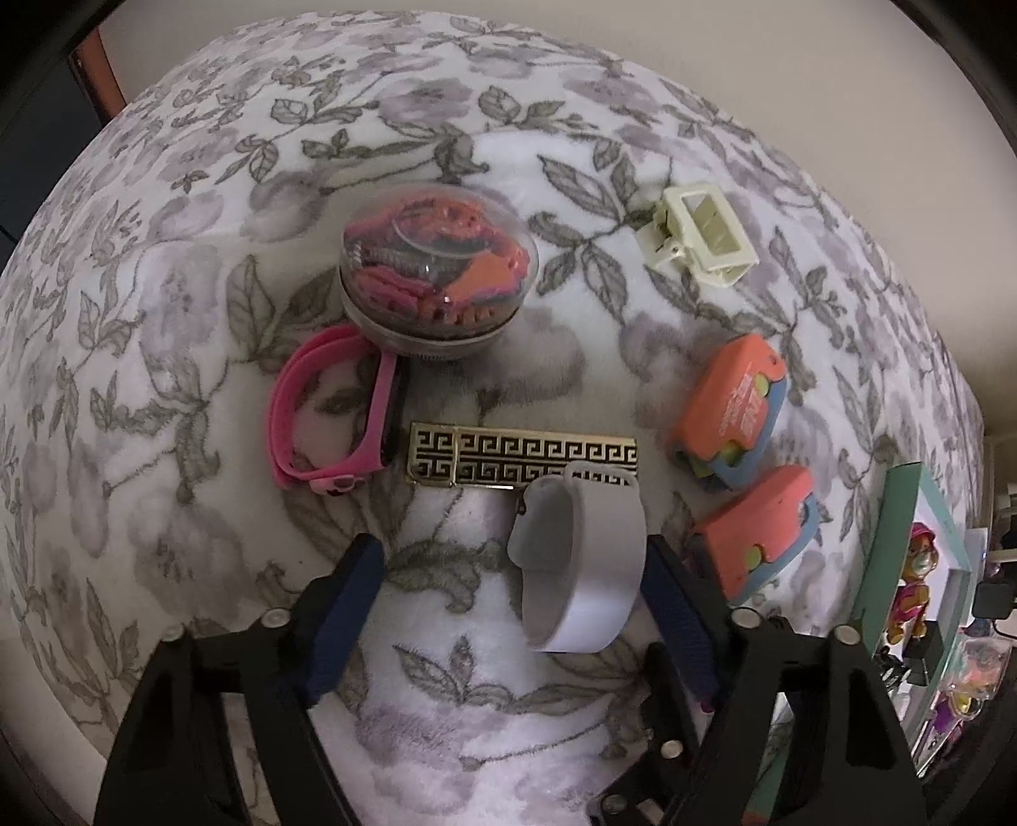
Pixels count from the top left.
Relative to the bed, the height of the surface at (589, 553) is 4.8 centimeters.
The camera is 14.0 centimeters above the bed.
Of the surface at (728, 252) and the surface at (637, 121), the surface at (637, 121) is lower.
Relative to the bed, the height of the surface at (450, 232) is 3.7 centimeters.
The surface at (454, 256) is 3.9 centimeters above the bed.
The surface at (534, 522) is 1.7 centimeters above the bed.
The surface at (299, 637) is 6.1 centimeters above the bed.
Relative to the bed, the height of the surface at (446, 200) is 3.3 centimeters.
